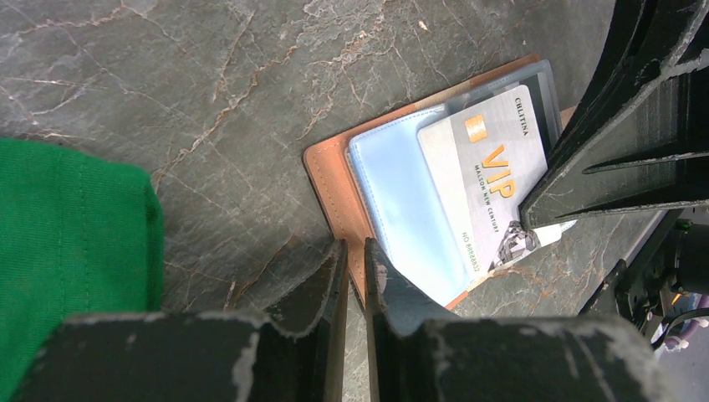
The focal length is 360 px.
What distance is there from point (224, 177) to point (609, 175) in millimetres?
169

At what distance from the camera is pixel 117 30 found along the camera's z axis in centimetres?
10.8

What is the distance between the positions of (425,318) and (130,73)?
0.111m

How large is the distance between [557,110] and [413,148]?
0.299ft

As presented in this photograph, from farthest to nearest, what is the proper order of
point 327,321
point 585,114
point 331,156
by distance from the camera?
point 585,114 > point 331,156 > point 327,321

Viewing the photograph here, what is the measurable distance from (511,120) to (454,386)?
0.526ft

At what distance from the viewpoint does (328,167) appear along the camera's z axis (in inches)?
5.71

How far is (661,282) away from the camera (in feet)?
1.010

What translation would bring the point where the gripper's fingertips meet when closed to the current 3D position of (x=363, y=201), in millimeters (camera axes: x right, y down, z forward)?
(3, -19, 4)

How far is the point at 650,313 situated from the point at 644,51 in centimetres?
25.5

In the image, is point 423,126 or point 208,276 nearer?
point 208,276

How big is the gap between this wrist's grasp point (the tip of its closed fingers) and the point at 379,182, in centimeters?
2.9

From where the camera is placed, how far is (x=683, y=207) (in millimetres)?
159

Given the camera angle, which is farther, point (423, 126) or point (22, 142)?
point (423, 126)

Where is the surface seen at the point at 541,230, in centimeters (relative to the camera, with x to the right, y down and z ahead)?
(9.3, 1.5, 18.6)

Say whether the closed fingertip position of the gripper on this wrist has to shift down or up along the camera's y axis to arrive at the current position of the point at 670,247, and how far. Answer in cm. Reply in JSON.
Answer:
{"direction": "down", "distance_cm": 2.2}

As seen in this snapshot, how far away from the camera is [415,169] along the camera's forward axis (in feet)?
0.527

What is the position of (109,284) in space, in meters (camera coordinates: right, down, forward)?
(-0.071, 0.023, 0.101)

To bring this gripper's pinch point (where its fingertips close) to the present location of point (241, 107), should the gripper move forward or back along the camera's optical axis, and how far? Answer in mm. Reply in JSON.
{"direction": "back", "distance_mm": 21}

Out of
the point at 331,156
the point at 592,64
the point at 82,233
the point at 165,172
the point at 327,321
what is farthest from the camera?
the point at 592,64

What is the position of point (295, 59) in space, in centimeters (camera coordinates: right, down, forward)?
(-2.5, -5.5, 13.8)

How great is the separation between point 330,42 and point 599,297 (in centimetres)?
27.5

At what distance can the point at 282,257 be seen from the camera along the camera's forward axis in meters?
0.140

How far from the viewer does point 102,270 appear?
100 mm

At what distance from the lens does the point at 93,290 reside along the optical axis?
100mm

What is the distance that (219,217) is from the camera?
12.7 cm
